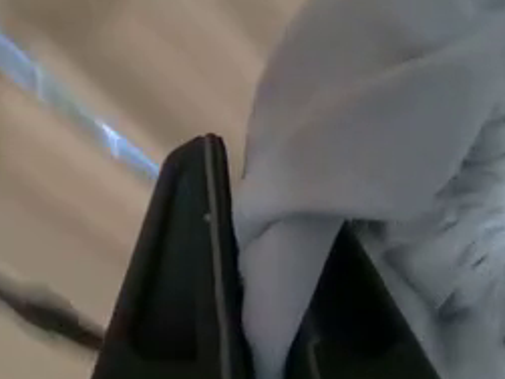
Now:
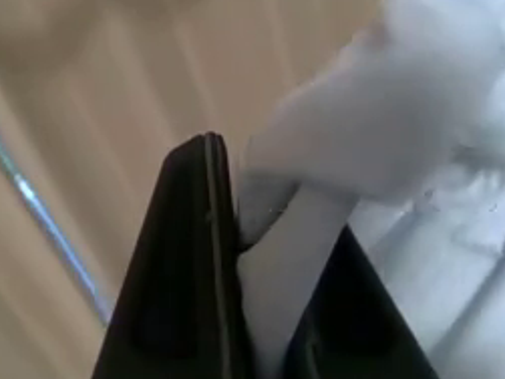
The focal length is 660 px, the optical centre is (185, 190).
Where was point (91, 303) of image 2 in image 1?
hidden
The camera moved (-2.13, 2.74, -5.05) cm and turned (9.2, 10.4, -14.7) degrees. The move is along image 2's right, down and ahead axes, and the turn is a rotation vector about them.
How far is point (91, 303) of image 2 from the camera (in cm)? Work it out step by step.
Same point in image 1: hidden, so can't triangulate
Estimated depth ≈ 90.2 cm
